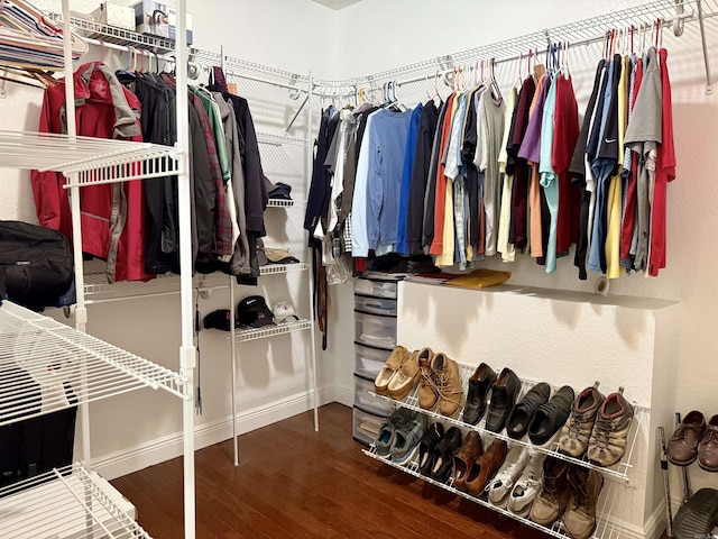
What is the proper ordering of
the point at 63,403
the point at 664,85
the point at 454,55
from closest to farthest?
the point at 63,403, the point at 664,85, the point at 454,55

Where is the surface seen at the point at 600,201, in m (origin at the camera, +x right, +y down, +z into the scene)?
(0.89, -0.25, 1.92)

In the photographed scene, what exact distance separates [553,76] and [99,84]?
71.3 inches

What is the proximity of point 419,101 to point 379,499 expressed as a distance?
6.95 ft

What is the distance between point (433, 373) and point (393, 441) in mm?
392

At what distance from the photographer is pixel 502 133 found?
7.67 feet

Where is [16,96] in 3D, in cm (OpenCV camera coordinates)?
(-140, -71, 212)

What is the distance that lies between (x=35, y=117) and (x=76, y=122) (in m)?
0.25

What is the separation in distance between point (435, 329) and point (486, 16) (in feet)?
5.28

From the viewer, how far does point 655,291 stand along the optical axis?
2182 mm

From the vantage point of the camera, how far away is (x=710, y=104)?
6.63 feet

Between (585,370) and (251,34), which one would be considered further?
(251,34)

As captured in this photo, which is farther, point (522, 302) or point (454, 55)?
point (454, 55)

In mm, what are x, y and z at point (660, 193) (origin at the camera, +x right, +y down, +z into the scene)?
(1055, -265, 1823)

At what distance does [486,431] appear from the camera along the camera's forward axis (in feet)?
7.00

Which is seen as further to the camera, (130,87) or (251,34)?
(251,34)

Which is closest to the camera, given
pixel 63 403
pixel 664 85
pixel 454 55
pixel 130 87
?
pixel 63 403

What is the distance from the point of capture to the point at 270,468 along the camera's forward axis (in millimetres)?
2592

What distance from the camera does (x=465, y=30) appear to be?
108 inches

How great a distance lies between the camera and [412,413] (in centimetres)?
255

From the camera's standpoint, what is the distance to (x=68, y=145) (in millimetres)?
1119

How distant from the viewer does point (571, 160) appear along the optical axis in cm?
199

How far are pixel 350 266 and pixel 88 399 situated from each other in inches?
83.8
